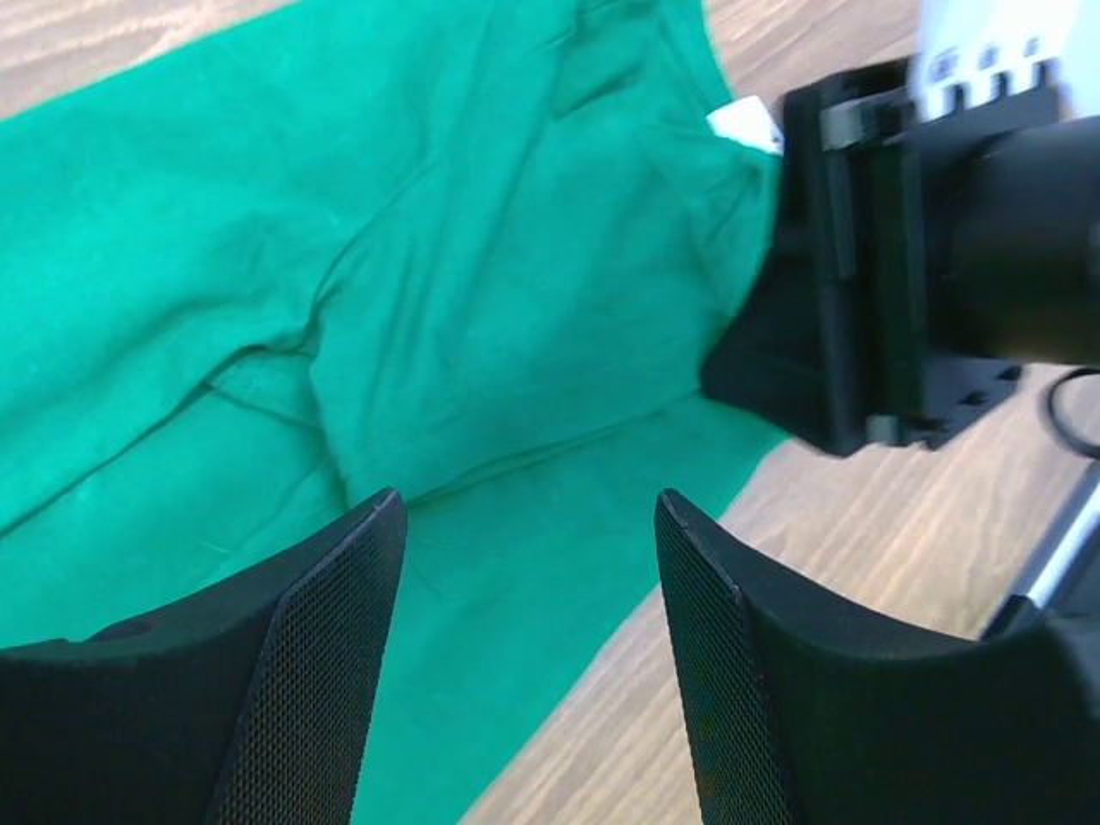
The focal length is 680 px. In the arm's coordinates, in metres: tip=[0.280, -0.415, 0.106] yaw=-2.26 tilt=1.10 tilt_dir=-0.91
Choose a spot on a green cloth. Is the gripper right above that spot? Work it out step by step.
Green cloth: at (425, 248)
Spot straight below the gripper: (440, 518)
Offset right in the image ≈ -0.010 m
Offset up in the image ≈ 0.089 m
Image right, in the arm's axes = (cos(yaw), sin(yaw)) = (cos(-2.26), sin(-2.26)) = (-0.636, -0.772)
Image up, in the arm's axes = (-sin(yaw), cos(yaw)) = (0.772, -0.636)
Move = offset right × image right + offset up × image up = -0.010 × (-0.636, -0.772) + 0.089 × (0.772, -0.636) = (0.075, -0.049) m
Goal = tip + move = (0.280, -0.415) + (0.075, -0.049) = (0.355, -0.464) m
Distance to move = √(0.075² + (-0.049)²) = 0.090 m
Lined up (within 0.02 m)? 0.090 ≥ 0.02, so no
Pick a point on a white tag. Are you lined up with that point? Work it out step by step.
White tag: at (743, 121)
Spot straight below the gripper: (440, 518)
Offset right in the image ≈ 0.130 m
Offset up in the image ≈ 0.174 m
Image right, in the arm's axes = (cos(yaw), sin(yaw)) = (cos(-2.26), sin(-2.26)) = (-0.636, -0.772)
Image up, in the arm's axes = (-sin(yaw), cos(yaw)) = (0.772, -0.636)
Move = offset right × image right + offset up × image up = 0.130 × (-0.636, -0.772) + 0.174 × (0.772, -0.636) = (0.052, -0.211) m
Goal = tip + move = (0.280, -0.415) + (0.052, -0.211) = (0.332, -0.626) m
Distance to move = √(0.052² + (-0.211)²) = 0.217 m
Lined up (within 0.02 m)? 0.217 ≥ 0.02, so no
